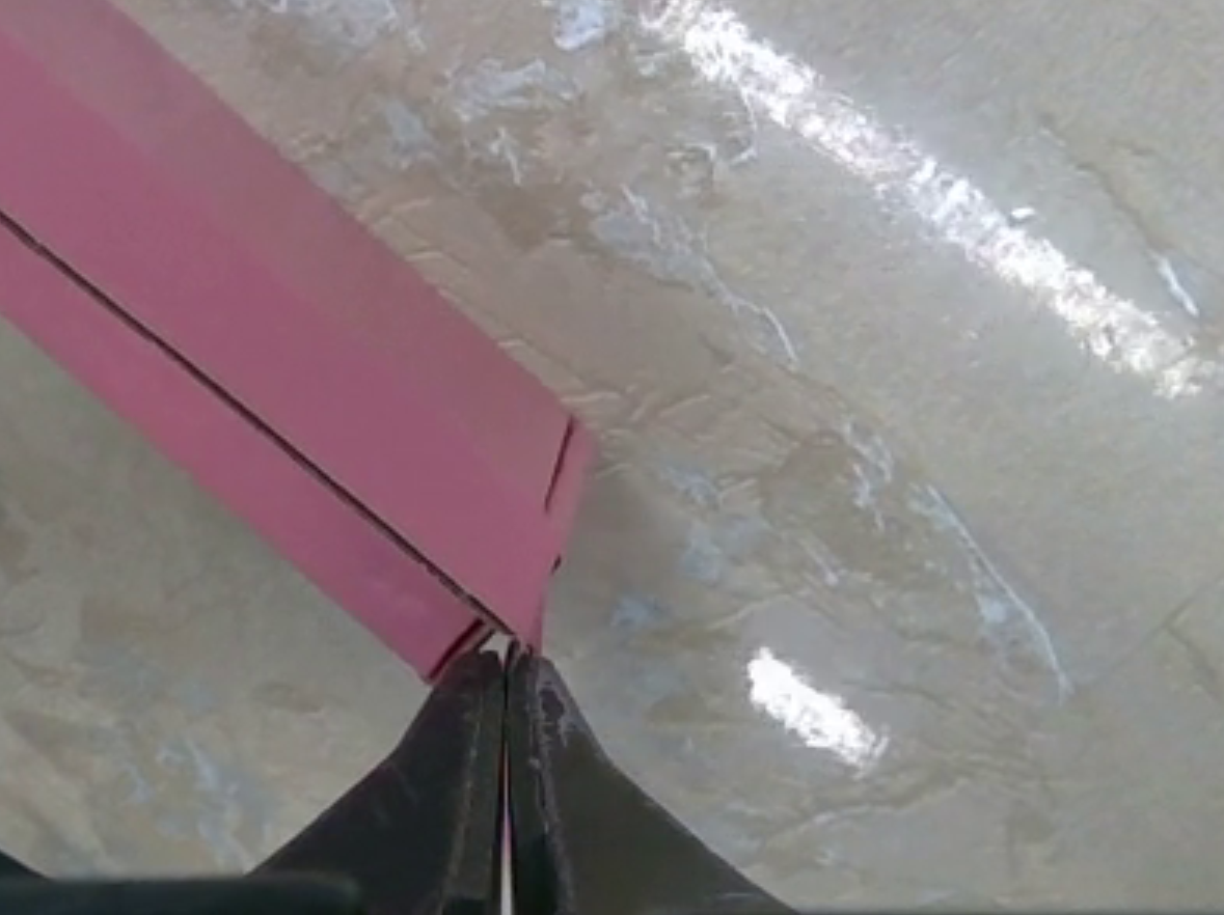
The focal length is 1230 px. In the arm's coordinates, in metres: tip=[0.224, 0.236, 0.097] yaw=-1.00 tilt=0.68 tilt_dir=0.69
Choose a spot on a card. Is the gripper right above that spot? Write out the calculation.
Card: pixel (116, 231)
Spot straight below the gripper: (554, 533)
Error right in the image: about -0.042 m
Error up in the image: about 0.053 m
Image right, in the arm's axes = (cos(yaw), sin(yaw)) = (cos(-1.00), sin(-1.00)) = (0.540, -0.841)
Image up, in the arm's axes = (-sin(yaw), cos(yaw)) = (0.841, 0.540)
Move = error right * image right + error up * image up = -0.042 * (0.540, -0.841) + 0.053 * (0.841, 0.540) = (0.022, 0.064) m
New position = tip + move = (0.224, 0.236) + (0.022, 0.064) = (0.246, 0.300) m
Distance to move = sqrt(0.022^2 + 0.064^2) = 0.068 m
Lined up (within 0.02 m)? 0.068 >= 0.02, so no
